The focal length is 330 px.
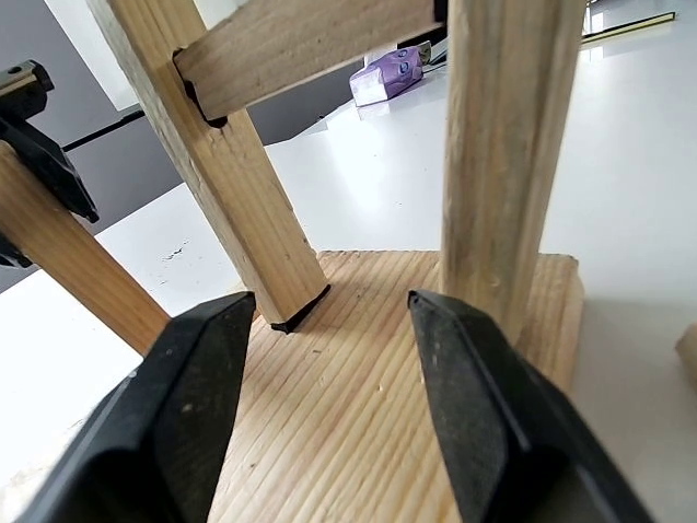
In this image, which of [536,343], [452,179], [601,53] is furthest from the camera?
[601,53]

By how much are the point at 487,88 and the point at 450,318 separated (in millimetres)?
48

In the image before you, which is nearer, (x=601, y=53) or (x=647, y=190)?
(x=647, y=190)

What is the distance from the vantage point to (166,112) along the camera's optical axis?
13.1 cm

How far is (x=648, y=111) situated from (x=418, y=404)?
28.1cm

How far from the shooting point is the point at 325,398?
11.4cm

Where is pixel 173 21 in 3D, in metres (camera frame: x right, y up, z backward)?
(-0.068, 0.093, -0.132)

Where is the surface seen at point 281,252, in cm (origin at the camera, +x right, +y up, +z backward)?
(-3.2, 0.4, -15.7)

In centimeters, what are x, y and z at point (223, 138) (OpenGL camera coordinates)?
(-5.2, 5.2, -14.2)

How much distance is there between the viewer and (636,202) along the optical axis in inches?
6.72

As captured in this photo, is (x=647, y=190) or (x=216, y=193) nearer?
(x=216, y=193)

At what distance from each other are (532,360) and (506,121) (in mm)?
74

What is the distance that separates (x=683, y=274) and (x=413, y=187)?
0.191 m

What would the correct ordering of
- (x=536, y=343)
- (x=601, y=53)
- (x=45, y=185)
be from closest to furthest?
(x=536, y=343), (x=45, y=185), (x=601, y=53)

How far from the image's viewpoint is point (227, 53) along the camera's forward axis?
0.116m

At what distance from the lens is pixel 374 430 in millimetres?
97

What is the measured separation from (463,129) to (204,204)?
0.116m

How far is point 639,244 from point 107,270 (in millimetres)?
237

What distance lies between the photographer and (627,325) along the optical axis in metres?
0.122

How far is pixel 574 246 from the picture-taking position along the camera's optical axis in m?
0.163

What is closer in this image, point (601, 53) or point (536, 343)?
point (536, 343)

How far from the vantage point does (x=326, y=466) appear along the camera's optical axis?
0.306ft

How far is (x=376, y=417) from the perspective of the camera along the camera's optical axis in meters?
0.100
